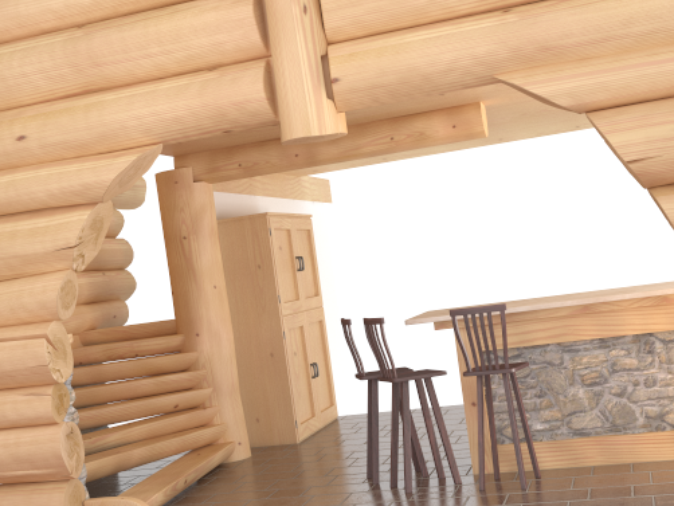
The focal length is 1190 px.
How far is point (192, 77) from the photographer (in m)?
8.11

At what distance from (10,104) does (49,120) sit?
0.41m

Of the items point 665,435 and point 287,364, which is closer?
point 665,435

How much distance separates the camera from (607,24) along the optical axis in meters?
7.44

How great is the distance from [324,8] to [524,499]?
3538mm

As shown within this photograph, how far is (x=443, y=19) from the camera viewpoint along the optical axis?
7820 mm

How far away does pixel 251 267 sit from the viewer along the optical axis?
1232cm

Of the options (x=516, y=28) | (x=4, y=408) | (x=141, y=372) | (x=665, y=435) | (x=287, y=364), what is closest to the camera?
(x=516, y=28)

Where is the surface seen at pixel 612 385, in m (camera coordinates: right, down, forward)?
(2.05, 1.00, 9.18)

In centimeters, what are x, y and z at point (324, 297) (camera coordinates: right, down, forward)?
(-18, 62, 1661)

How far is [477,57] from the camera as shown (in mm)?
7626

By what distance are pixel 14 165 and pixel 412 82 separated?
9.62ft

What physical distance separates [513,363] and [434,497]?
3.84 ft

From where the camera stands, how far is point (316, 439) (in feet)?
40.6

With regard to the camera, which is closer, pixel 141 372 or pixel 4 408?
pixel 4 408

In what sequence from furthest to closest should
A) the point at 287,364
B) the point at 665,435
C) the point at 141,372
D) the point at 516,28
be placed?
1. the point at 287,364
2. the point at 141,372
3. the point at 665,435
4. the point at 516,28

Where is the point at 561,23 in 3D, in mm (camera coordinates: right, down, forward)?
(1346, -1385, 7497)

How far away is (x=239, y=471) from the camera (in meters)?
10.8

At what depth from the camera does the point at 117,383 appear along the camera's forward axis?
36.5ft

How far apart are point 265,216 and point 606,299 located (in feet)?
14.2

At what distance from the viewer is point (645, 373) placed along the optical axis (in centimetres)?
912

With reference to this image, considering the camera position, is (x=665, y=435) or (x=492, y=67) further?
(x=665, y=435)

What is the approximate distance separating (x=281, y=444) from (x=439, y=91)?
5.50 meters
